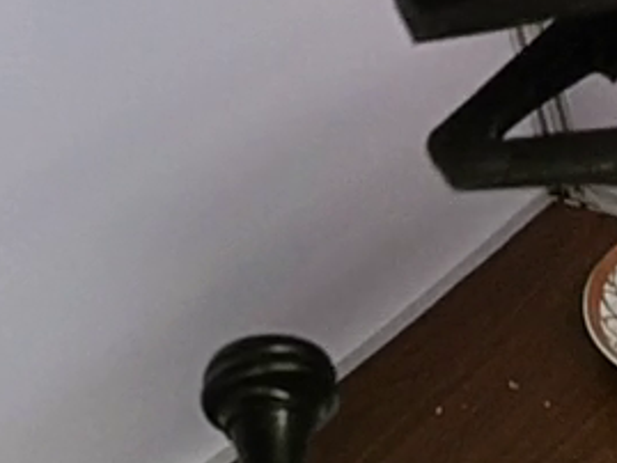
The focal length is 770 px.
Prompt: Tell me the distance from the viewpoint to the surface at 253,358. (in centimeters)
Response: Its depth is about 11.1cm.

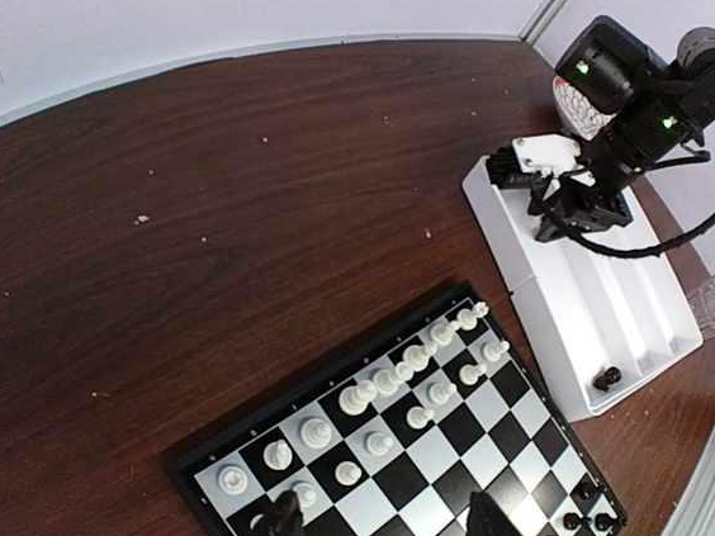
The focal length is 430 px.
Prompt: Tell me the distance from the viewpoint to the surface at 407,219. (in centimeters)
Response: Its depth is about 39.4cm.

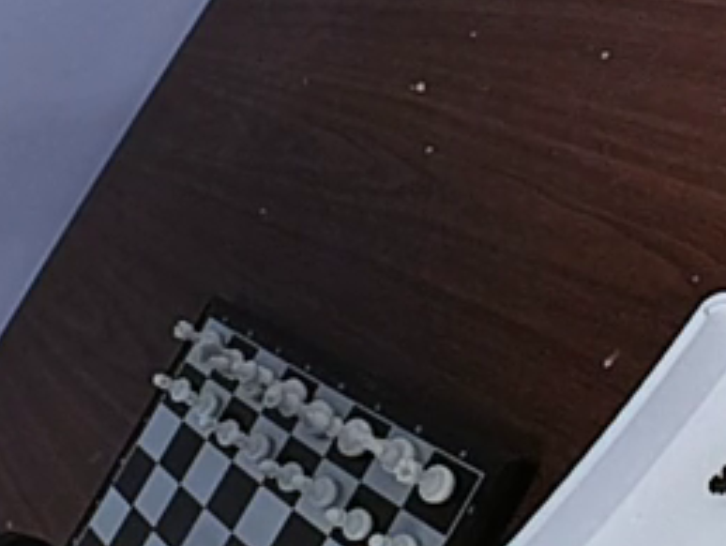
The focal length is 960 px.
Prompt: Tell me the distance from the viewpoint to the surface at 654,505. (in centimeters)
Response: Its depth is about 37.2cm.

